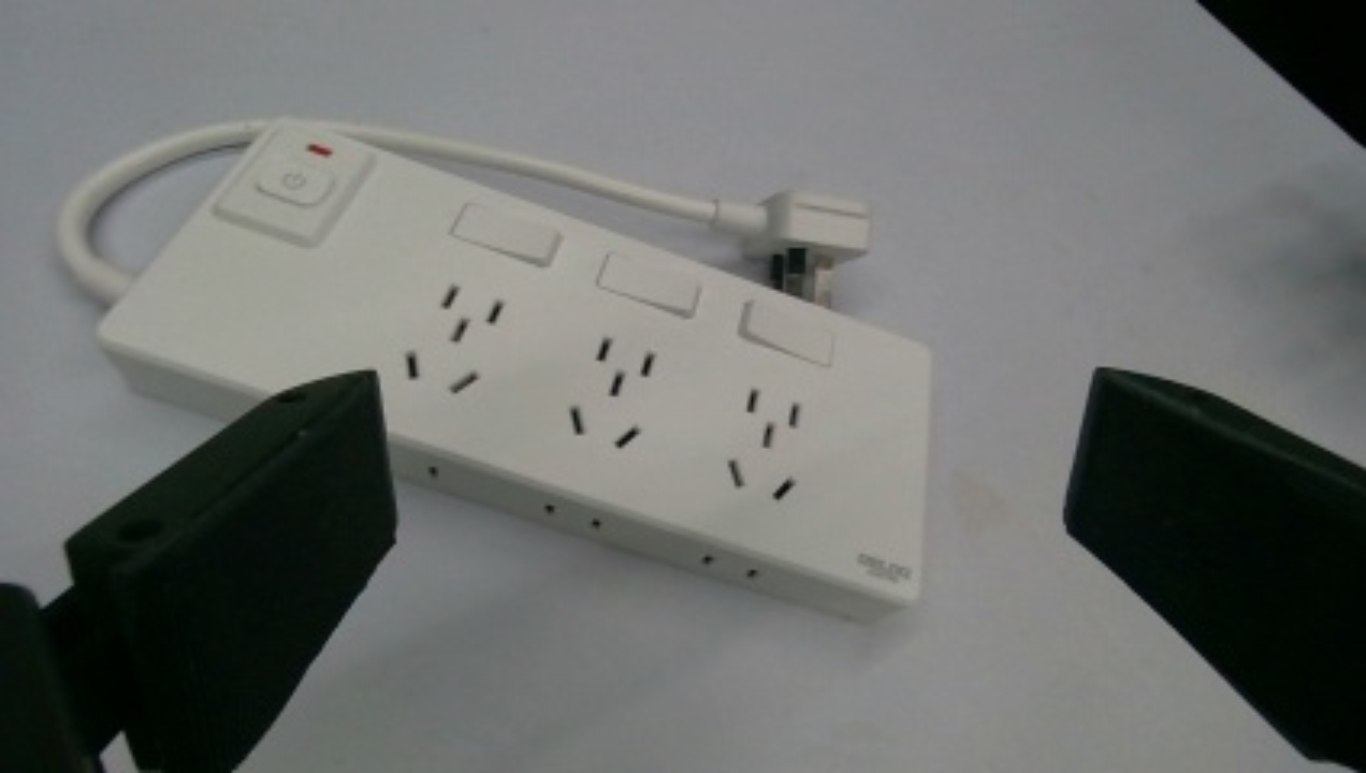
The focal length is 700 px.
white plug position in the image: (807,230)
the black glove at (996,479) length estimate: no black glove visible
power strip position in the image: (533,388)
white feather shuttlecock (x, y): no white feather shuttlecock in this image
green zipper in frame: false
